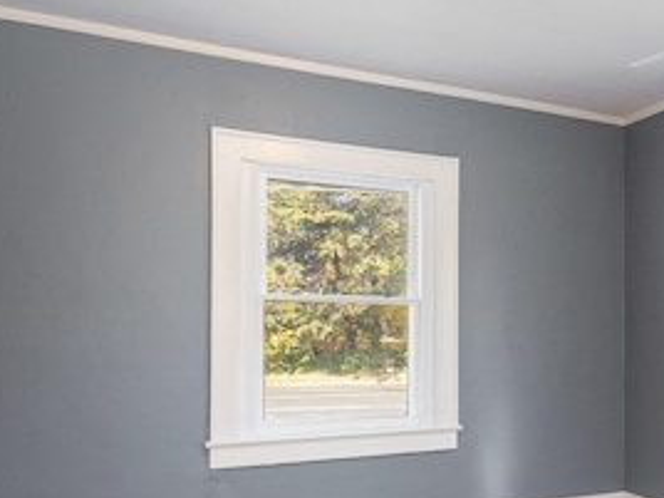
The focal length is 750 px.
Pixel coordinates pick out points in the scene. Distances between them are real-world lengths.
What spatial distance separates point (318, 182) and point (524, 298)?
1401mm

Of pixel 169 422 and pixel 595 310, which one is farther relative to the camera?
pixel 595 310

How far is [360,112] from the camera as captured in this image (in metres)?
4.30

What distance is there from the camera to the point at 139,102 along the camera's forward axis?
3983 mm

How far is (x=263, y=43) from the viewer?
3977mm

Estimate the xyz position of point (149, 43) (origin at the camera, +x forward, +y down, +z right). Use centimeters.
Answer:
(402, -97, -82)

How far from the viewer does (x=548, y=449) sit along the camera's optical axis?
441cm

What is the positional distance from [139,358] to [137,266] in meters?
0.44

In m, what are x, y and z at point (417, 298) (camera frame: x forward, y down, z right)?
(4.32, 0.29, 0.50)

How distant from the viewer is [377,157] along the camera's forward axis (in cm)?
428

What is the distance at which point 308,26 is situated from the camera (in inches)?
146

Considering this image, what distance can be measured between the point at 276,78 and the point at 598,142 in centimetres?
207

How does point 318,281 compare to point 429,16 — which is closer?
point 429,16

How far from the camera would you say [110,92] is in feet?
13.0

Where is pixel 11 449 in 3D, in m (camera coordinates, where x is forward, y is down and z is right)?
(3.66, 0.91, -1.38)

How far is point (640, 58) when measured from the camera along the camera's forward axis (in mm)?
3751

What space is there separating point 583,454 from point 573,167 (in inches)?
72.4

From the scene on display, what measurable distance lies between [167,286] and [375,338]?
1119mm

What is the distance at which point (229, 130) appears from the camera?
4.06 m

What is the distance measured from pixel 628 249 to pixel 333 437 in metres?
2.25
